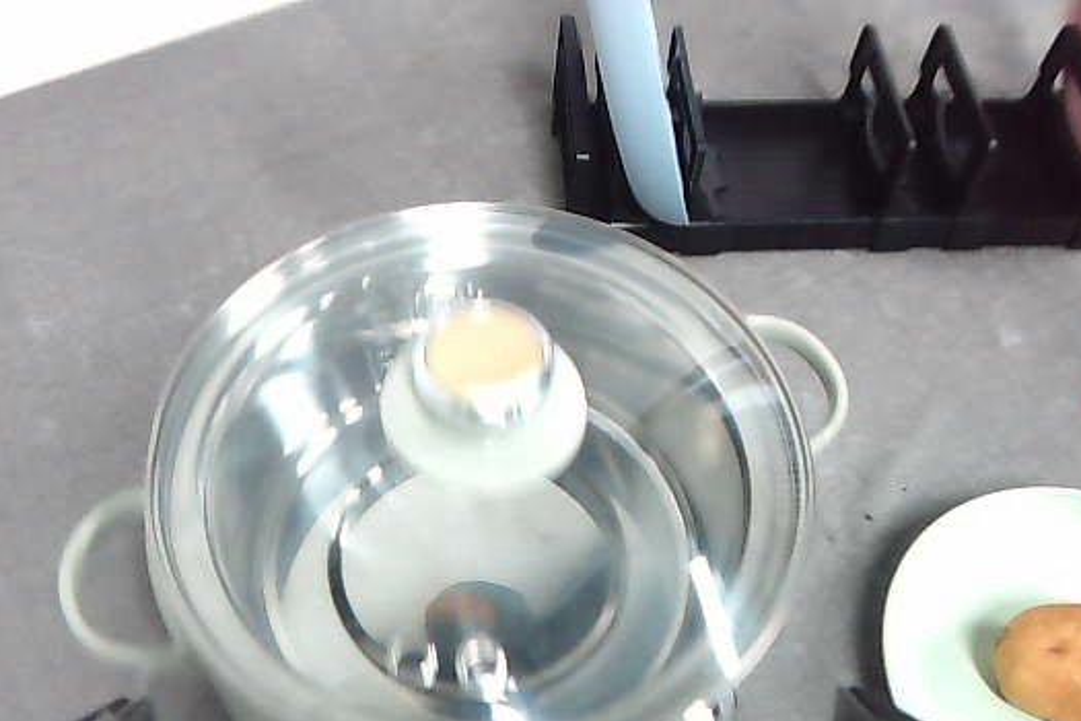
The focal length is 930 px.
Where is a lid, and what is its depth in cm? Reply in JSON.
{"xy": [480, 464], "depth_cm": 31.2}
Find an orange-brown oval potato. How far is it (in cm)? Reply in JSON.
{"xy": [1065, 658], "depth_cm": 41.4}
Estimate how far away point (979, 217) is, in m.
0.576
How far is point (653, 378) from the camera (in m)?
0.421
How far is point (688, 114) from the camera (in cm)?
55.4
